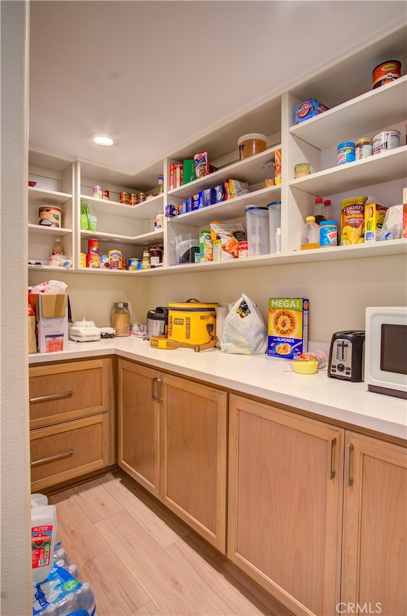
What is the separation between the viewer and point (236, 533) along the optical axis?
1349 mm

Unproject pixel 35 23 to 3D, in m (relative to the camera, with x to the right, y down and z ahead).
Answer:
(-0.62, -1.05, 1.17)

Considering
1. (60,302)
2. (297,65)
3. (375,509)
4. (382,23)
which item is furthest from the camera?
(60,302)

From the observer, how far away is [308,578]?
1.10m

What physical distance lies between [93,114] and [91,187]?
1059 mm

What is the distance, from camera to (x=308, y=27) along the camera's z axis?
3.89ft

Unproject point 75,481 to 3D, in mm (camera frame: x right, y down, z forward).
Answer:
(-851, 1159, 2111)

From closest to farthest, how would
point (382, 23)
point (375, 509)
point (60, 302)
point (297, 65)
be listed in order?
point (375, 509) → point (382, 23) → point (297, 65) → point (60, 302)

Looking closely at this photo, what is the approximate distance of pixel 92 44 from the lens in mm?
1273

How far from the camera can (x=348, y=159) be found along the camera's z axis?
136 centimetres

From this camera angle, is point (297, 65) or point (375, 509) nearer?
point (375, 509)

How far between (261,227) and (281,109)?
0.59 m

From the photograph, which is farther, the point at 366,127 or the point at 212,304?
the point at 212,304

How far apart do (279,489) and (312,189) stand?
1.38 metres

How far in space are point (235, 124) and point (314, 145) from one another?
0.47m

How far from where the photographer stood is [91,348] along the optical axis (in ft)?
6.94

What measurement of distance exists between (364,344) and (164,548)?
1384 mm

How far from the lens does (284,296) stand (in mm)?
1901

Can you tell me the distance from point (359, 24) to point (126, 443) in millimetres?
2410

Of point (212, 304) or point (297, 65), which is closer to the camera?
point (297, 65)

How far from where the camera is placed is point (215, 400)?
1.42m

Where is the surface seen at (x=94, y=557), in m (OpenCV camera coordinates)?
(-0.53, 1.20, 1.53)

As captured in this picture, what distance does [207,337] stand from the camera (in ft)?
6.89
